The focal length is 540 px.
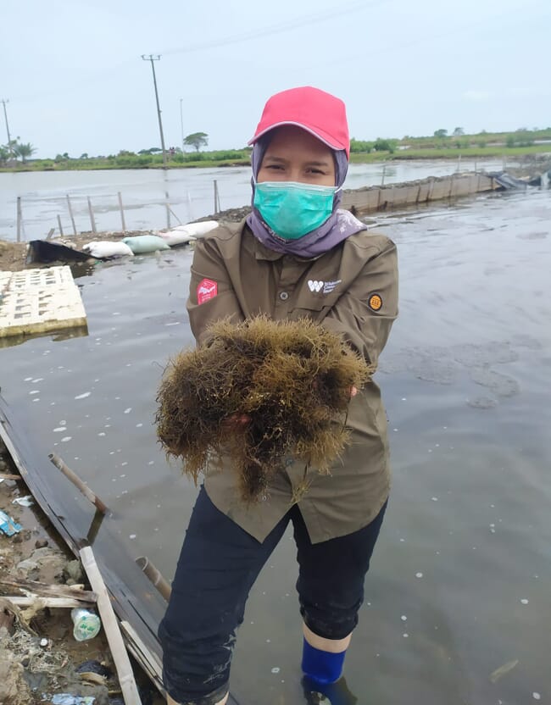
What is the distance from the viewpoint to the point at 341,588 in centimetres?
208

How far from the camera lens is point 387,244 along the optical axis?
1899 millimetres

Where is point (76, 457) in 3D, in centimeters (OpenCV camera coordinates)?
(-188, 100, 514)

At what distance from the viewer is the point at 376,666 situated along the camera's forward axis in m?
3.12

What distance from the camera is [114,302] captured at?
10773mm

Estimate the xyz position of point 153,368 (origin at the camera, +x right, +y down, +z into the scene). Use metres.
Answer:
(-1.62, 0.21, 7.17)

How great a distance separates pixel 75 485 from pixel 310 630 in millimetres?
2975

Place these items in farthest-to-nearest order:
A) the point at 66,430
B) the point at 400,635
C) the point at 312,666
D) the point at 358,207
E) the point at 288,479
the point at 358,207, the point at 66,430, the point at 400,635, the point at 312,666, the point at 288,479

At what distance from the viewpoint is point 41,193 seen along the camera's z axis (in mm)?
45406

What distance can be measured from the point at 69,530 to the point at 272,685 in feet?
6.36

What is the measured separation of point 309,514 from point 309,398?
0.59 metres

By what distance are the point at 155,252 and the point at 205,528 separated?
15.8 meters

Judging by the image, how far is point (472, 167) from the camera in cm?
5366

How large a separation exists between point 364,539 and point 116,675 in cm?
161

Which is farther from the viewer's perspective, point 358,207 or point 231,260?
point 358,207

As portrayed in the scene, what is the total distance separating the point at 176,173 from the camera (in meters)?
74.0

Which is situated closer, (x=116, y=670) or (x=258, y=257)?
(x=258, y=257)

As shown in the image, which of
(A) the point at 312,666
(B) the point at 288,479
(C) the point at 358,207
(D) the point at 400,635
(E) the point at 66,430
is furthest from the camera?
(C) the point at 358,207

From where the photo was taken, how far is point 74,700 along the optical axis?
2.49 meters

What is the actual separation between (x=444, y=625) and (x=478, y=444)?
6.93 feet

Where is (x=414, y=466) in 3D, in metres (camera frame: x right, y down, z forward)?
(1.23, 1.01, 4.82)

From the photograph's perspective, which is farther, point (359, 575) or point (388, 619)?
point (388, 619)

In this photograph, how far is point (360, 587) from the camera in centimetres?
217
